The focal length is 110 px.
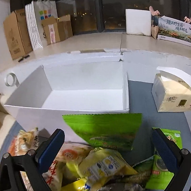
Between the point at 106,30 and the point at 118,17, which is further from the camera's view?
the point at 106,30

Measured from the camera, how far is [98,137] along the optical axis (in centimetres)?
11.9

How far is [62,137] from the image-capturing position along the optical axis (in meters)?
0.102

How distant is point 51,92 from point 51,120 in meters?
0.255

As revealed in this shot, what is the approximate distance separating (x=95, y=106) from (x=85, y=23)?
2.564 feet

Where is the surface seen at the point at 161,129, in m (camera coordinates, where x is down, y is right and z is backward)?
(0.080, 0.155, -0.201)

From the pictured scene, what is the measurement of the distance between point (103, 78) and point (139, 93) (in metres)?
0.127

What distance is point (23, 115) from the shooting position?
182 mm

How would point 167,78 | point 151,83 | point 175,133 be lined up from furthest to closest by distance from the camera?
point 151,83 → point 167,78 → point 175,133

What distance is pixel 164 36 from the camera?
43.7 cm

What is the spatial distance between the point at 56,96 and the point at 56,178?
0.947 feet

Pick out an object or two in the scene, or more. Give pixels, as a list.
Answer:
- empty white cardboard box (68, 107)

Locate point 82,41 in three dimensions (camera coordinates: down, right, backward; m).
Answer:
(-0.277, -0.074, -0.489)

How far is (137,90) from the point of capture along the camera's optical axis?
13.00 inches

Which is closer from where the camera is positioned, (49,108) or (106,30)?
(49,108)

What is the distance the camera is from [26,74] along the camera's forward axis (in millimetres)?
483

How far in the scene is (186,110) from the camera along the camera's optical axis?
0.711 feet

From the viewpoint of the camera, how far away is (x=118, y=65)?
29.0 cm
